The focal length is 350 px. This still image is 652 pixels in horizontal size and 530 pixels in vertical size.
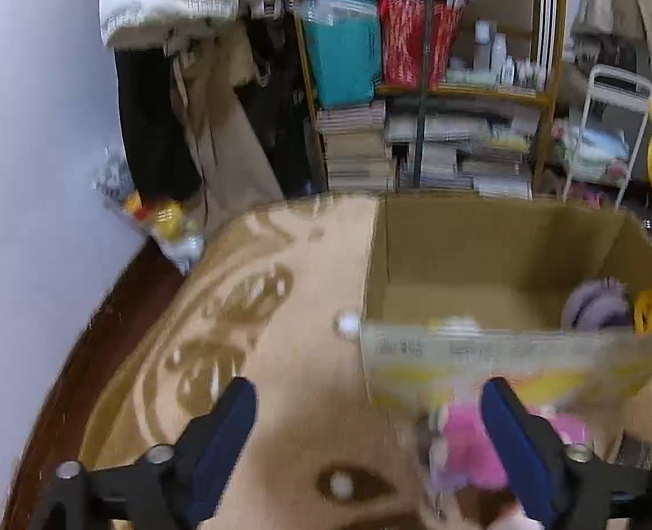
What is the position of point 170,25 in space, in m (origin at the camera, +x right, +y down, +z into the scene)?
(-0.328, -0.483, 0.535)

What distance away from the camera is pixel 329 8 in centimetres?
67.9

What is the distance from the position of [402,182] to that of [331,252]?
2.321ft

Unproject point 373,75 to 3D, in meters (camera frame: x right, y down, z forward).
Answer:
(0.110, -0.494, 0.815)

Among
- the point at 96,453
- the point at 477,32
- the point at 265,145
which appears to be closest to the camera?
the point at 96,453

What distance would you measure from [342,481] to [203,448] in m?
0.198

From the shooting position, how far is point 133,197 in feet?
2.885

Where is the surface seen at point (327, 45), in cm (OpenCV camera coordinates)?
(-1.2, -53.5, 73.7)

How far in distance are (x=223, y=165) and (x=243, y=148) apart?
80 millimetres

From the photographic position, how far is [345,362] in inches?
11.72

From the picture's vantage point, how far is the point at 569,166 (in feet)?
2.313

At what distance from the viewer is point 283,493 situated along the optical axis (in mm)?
224

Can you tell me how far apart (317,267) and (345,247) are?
43mm

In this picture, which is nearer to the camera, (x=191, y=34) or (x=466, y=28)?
(x=191, y=34)

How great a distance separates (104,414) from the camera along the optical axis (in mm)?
349

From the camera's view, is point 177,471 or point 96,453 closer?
point 177,471

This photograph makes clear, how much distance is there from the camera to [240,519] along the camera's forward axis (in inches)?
8.34

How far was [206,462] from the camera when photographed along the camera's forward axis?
0.069 m

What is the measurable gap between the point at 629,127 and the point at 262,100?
3.721 ft

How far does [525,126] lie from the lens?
85.8 cm

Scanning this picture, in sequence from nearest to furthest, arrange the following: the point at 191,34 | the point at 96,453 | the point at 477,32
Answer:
the point at 96,453 → the point at 191,34 → the point at 477,32

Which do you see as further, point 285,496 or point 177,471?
point 285,496

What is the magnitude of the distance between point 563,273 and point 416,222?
0.532ft
